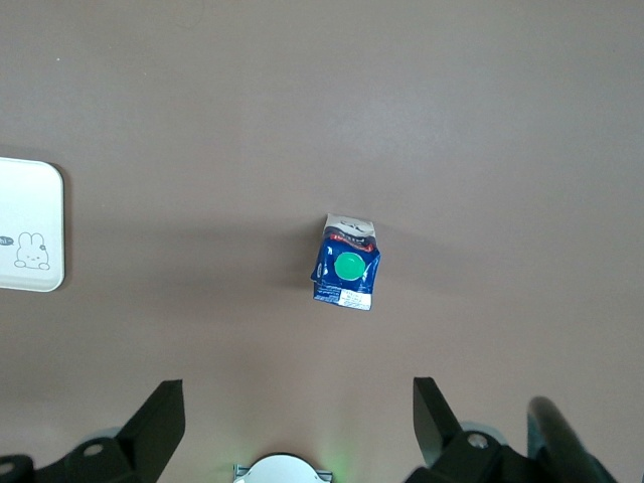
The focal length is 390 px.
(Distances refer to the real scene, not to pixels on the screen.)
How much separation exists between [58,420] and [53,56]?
63.8 centimetres

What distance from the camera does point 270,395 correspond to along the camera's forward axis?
2.316 ft

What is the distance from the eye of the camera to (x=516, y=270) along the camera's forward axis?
65.3 cm

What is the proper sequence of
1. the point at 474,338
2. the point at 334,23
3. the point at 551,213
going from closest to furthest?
the point at 334,23, the point at 551,213, the point at 474,338

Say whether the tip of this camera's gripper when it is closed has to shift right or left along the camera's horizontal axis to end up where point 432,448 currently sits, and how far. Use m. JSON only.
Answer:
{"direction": "right", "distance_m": 0.045}

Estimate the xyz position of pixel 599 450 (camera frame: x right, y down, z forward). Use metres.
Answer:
(0.510, 0.385, 0.717)

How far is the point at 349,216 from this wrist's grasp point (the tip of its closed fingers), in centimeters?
49.1

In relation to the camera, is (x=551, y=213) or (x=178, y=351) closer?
(x=551, y=213)

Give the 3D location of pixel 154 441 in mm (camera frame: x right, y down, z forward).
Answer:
(-54, 63, 123)

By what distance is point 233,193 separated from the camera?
636mm

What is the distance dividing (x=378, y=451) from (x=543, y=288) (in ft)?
1.378

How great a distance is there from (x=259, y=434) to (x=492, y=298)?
1.605 ft

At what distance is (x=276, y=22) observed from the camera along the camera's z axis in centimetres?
58.5

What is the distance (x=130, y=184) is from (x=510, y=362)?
2.363ft

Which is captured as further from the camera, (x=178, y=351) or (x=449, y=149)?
(x=178, y=351)

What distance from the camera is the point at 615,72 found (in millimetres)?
591

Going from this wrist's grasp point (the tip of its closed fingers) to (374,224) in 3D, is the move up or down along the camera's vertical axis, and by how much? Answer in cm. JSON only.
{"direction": "up", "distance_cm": 9.0}

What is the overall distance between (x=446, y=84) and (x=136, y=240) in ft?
1.848

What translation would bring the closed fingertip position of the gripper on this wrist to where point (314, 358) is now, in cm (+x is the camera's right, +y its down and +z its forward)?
(-0.7, 14.5, 52.7)

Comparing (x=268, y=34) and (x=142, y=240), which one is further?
(x=142, y=240)

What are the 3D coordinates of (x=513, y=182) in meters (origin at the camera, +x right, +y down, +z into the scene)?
(0.305, -0.098, 0.625)

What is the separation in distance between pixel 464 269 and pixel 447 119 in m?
0.246

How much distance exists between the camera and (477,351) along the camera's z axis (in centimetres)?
68.3

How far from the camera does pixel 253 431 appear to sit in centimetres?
72.1

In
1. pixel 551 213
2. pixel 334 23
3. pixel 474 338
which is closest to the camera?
pixel 334 23

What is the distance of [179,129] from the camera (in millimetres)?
618

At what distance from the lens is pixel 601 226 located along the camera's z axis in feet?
2.090
